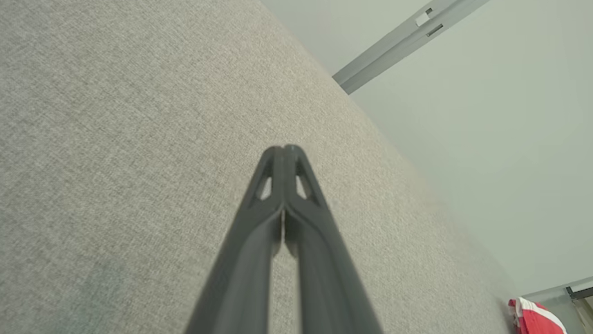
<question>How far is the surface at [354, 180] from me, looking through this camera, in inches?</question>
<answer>Approximately 12.9 in.</answer>
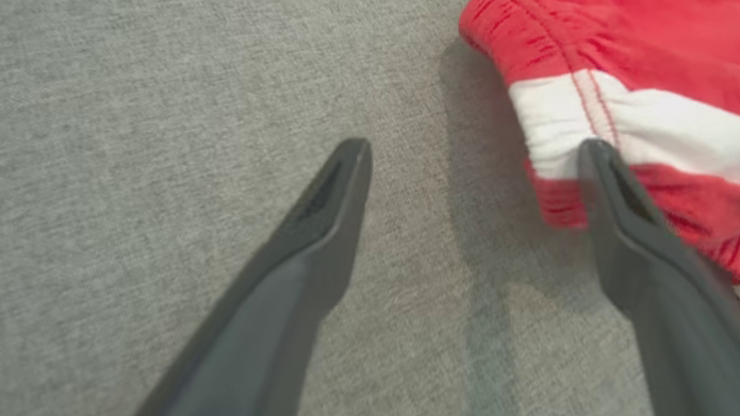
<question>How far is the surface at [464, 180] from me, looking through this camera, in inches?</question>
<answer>Approximately 6.0 in.</answer>
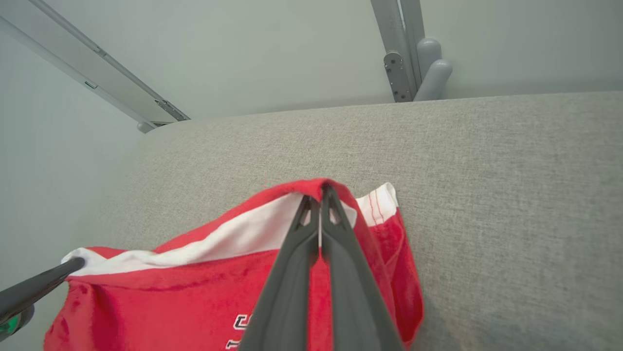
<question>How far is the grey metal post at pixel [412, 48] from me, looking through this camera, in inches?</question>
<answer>Approximately 16.9 in.</answer>
